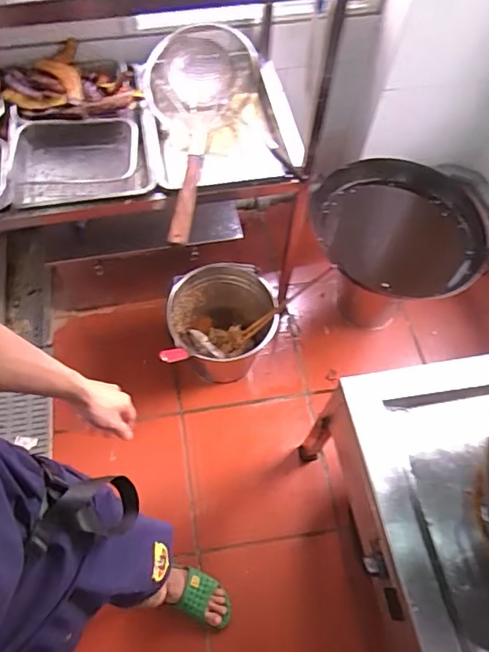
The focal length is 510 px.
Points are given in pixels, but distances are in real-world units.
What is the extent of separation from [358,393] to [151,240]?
0.786 m

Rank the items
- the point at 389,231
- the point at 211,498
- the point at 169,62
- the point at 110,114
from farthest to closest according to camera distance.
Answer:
the point at 389,231 → the point at 211,498 → the point at 169,62 → the point at 110,114

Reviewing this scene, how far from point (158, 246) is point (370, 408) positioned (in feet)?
2.634

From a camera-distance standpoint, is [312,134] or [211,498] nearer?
[211,498]

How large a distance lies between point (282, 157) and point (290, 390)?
738mm

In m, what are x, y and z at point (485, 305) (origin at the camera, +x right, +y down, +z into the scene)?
(0.850, -0.073, 1.848)

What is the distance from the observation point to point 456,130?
168.7 centimetres

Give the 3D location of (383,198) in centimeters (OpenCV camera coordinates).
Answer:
(42.8, -39.7, 159.9)

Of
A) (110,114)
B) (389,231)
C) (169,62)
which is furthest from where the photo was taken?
(389,231)

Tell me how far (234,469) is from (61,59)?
1234mm

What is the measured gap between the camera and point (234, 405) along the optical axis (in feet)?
5.290

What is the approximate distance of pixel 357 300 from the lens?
5.742 ft

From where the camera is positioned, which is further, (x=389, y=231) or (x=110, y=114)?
(x=389, y=231)

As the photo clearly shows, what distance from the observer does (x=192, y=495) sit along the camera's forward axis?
1485 millimetres

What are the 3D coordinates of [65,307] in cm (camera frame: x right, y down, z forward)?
(-60.9, -6.4, 170.1)

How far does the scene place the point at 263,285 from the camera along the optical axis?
59.67 inches

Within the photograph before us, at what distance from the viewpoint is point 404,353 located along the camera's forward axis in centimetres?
167.2

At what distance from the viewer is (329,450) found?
152.7 cm

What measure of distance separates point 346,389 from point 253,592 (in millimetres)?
694

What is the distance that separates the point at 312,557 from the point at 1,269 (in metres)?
1.387

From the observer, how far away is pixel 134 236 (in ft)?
5.110

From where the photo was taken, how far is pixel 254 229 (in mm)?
1888
